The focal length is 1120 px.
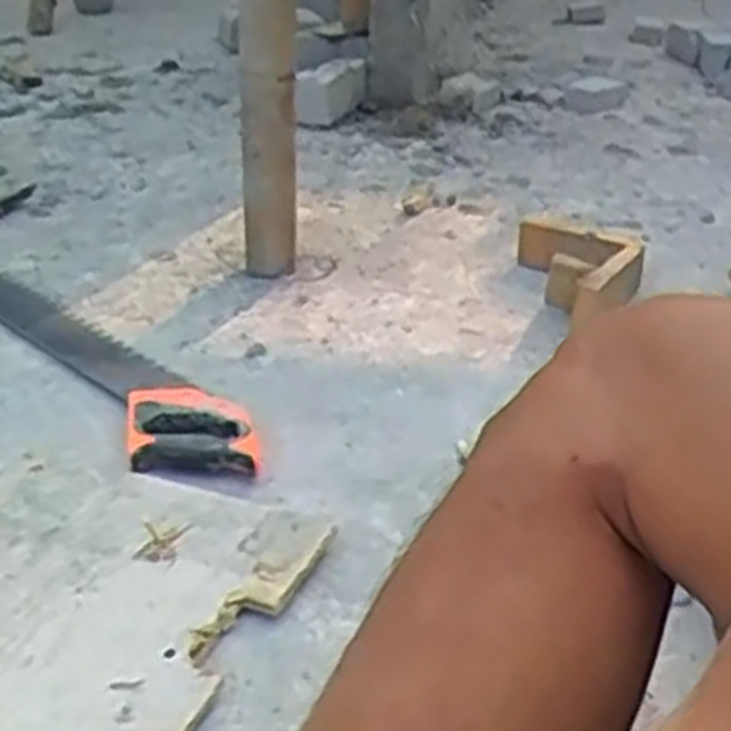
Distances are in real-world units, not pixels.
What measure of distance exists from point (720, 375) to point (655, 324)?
37 mm

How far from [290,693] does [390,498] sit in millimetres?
238

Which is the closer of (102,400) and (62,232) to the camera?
(102,400)

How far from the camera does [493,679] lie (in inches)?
18.73

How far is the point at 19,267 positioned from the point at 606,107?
1.136 m

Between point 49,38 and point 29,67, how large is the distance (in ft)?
0.452

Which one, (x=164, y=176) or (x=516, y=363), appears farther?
(x=164, y=176)

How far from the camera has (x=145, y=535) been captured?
0.881 m

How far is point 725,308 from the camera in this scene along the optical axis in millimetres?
509

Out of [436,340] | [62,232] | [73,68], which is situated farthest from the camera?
[73,68]

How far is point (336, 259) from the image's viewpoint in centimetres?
139.6

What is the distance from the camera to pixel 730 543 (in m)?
0.489

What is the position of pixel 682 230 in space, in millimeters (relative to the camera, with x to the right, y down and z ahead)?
(428, -182, 1496)

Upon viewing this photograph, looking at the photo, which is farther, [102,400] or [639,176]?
[639,176]

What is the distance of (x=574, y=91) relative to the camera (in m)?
2.094

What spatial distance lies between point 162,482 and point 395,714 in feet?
1.676

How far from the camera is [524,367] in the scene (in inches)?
46.08

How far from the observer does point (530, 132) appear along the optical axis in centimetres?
191.8

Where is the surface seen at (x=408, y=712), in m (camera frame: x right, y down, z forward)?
(0.018, 0.146, 0.469)

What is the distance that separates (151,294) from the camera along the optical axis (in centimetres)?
130.3

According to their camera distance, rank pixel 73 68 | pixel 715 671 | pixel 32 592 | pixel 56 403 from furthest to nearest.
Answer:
1. pixel 73 68
2. pixel 56 403
3. pixel 32 592
4. pixel 715 671

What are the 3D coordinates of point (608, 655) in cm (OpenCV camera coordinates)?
(10.7, 12.9, 48.9)

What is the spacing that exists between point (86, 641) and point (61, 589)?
6.7cm
